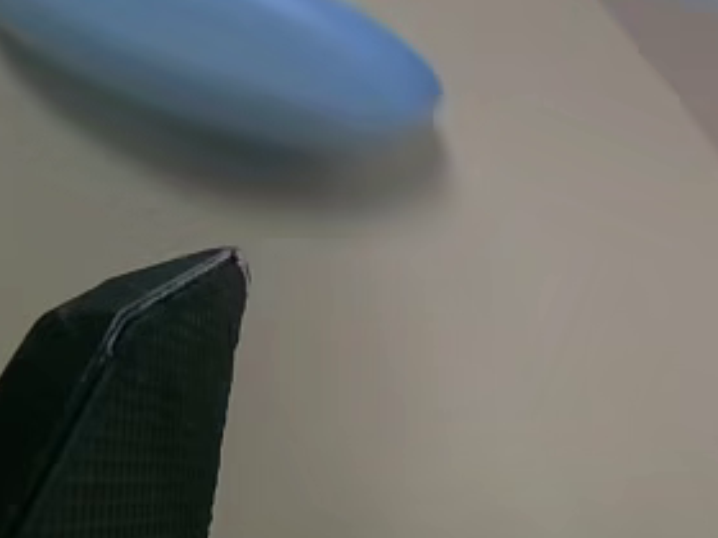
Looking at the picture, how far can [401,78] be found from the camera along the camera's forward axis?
0.443 m

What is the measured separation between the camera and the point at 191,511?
8.8cm

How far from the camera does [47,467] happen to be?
0.066 metres

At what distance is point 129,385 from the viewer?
7.6 centimetres

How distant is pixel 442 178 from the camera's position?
0.441m
